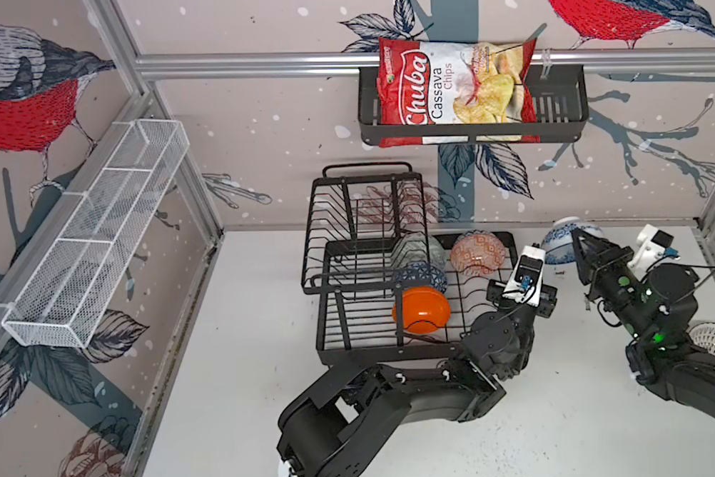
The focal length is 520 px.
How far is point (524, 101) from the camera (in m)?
0.911
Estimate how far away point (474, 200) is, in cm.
125.8
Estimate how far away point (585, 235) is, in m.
0.826
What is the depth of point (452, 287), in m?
1.096
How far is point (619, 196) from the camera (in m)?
1.249
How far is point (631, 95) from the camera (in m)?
1.053
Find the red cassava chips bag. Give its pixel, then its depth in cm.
(420, 82), 90.5 cm
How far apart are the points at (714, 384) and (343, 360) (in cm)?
41.9
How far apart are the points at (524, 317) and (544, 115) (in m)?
0.427
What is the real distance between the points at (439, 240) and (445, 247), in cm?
2.9
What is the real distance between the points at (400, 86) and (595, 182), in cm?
55.4
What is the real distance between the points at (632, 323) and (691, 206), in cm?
65.4
